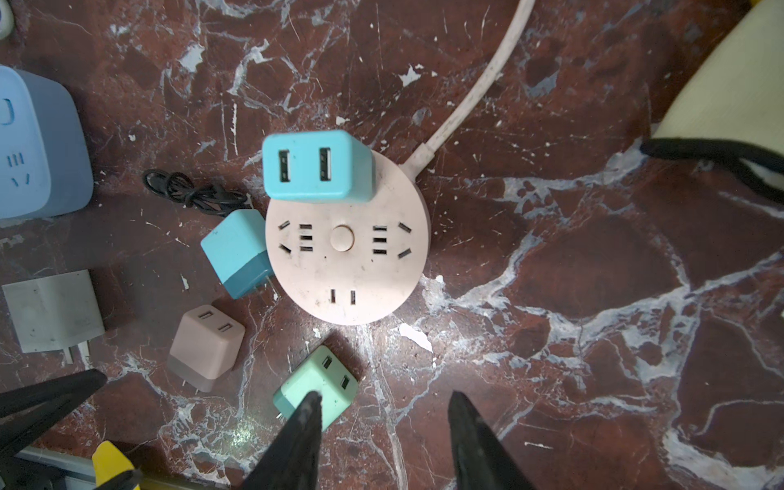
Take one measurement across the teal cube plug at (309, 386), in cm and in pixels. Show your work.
Physical span ≈ 4.1 cm
Opposite edges: (294, 371), (339, 415)
Apparent span = √((339 - 294)² + (415 - 371)²) = 63 px
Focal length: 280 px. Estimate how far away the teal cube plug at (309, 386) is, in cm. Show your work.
Distance from the camera = focal length · physical span / apparent span = 280 · 4.1 / 63 = 18.2 cm
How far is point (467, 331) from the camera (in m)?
0.186
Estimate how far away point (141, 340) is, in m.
0.245
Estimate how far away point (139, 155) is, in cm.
21.8
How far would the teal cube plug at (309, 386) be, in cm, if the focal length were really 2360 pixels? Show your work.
Distance from the camera = focal length · physical span / apparent span = 2360 · 4.1 / 63 = 153.6 cm
